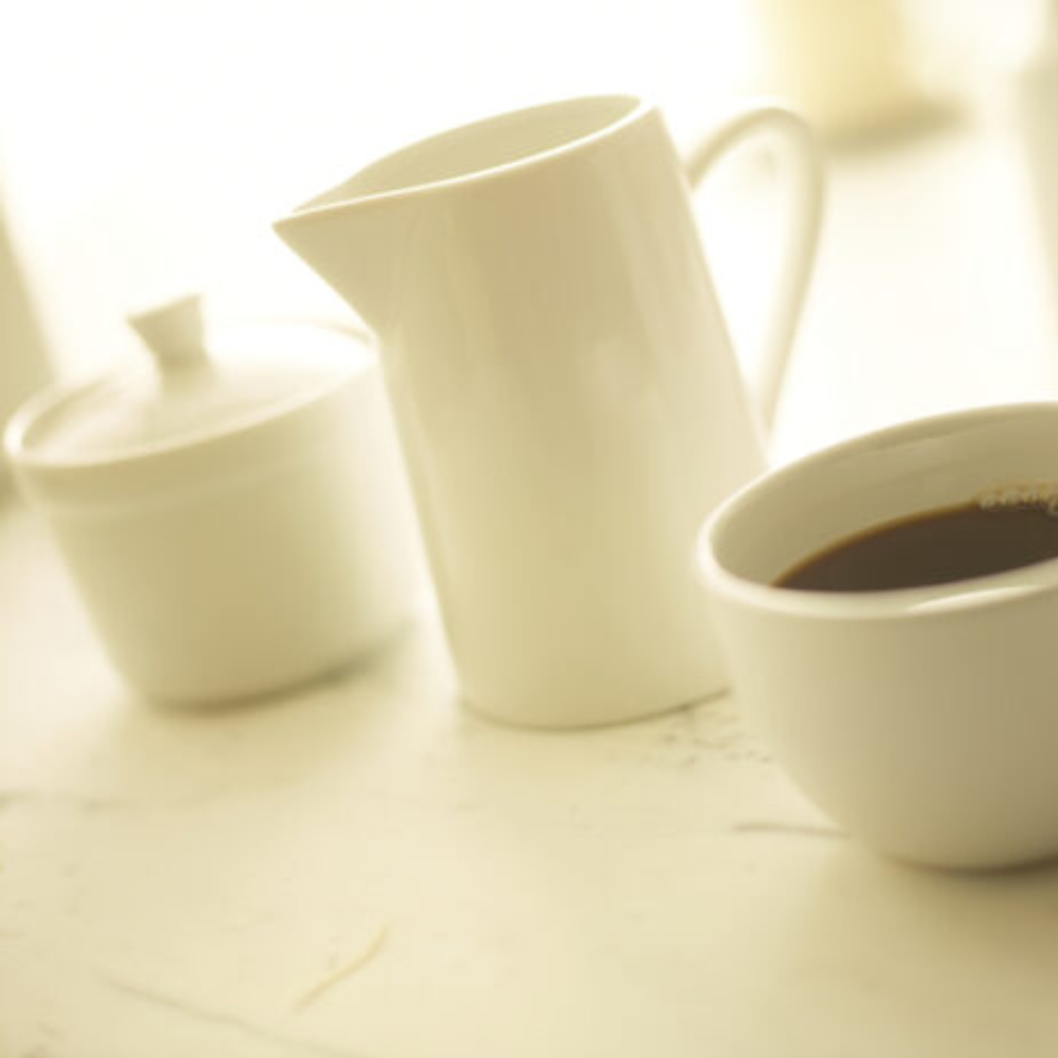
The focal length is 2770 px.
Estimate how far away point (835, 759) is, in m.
0.48
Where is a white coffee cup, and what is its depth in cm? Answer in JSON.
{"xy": [1004, 645], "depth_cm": 45.6}
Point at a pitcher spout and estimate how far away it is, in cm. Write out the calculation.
Location: (348, 247)
Opposite edges: (314, 199), (389, 305)
Size in pixels = sqrt((389 - 314)**2 + (305 - 199)**2) = 130 px
Physical size ~ 2.5 cm
Distance = focal length * physical size / size in pixels = 2770 * 2.5 / 130 = 53.3 cm
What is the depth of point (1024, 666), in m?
0.46
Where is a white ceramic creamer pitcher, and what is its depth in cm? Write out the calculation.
Location: (563, 389)
Opposite edges: (535, 110), (595, 723)
Size in pixels = sqrt((595 - 535)**2 + (723 - 110)**2) = 616 px
Physical size ~ 12.4 cm
Distance = focal length * physical size / size in pixels = 2770 * 12.4 / 616 = 55.8 cm
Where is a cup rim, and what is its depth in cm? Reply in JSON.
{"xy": [983, 583], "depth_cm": 46.1}
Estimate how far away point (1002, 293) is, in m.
0.81
